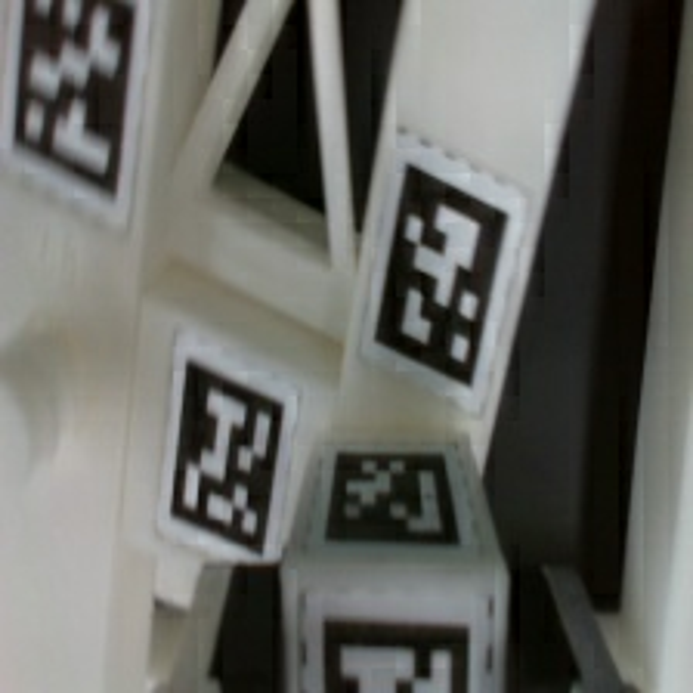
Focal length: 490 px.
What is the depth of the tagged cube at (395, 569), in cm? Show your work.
Physical size ≈ 2.8 cm
Endpoints: (283, 569), (505, 569)
Size in the image = 505 - 283 = 222 px
Distance from the camera = focal length × physical size / size in the image = 490 × 2.8 / 222 = 6.2 cm
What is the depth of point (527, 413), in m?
0.20
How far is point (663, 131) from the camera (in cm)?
18.0
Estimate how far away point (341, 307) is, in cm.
10.1
